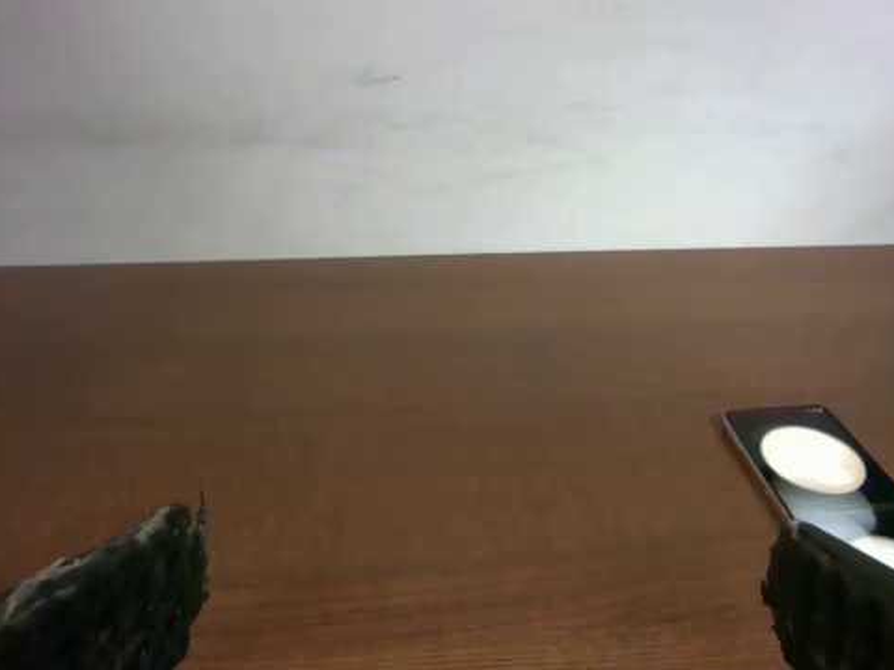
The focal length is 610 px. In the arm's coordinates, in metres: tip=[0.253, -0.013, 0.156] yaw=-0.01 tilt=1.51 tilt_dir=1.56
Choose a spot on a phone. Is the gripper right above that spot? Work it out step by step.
Phone: pixel (835, 492)
Going straight down, the gripper lands: below the picture
Offset right in the picture ≈ 0.186 m
Offset up in the picture ≈ 0.180 m
Picture right, in the arm's axes = (cos(yaw), sin(yaw)) = (cos(-0.01), sin(-0.01)) = (1.000, -0.010)
Picture up, in the arm's axes = (-sin(yaw), cos(yaw)) = (0.010, 1.000)
Move = offset right · picture right + offset up · picture up = 0.186 · (1.000, -0.010) + 0.180 · (0.010, 1.000) = (0.188, 0.178) m
Target = tip + move = (0.253, -0.013) + (0.188, 0.178) = (0.441, 0.165) m
Length of the move = √(0.188² + 0.178²) = 0.259 m
Lined up (within 0.02 m)? 0.259 ≥ 0.02, so no
